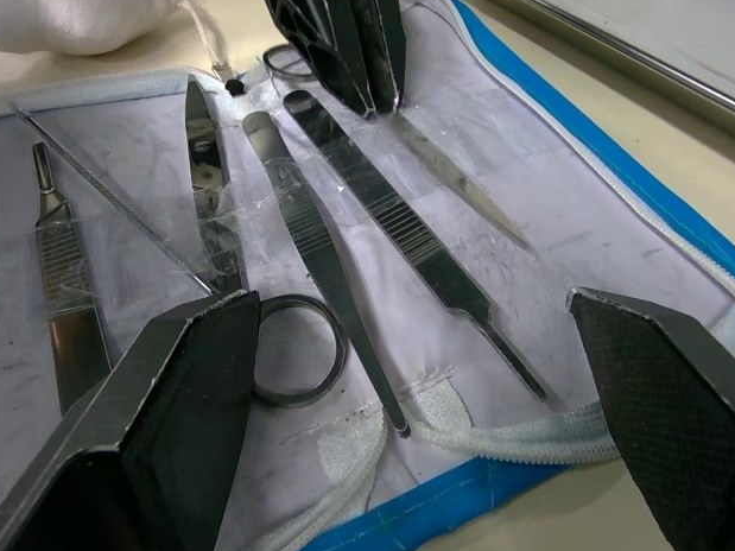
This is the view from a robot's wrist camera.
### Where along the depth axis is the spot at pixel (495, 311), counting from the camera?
4.1 in

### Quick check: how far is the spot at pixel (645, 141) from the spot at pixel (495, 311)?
3.2 in

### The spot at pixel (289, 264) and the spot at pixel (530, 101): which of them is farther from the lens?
the spot at pixel (530, 101)

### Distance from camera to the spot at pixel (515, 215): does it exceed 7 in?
no

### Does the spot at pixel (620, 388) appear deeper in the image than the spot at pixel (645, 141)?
no

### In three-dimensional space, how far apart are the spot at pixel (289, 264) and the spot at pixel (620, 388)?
3.0 in

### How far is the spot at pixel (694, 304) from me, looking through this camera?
4.0 in

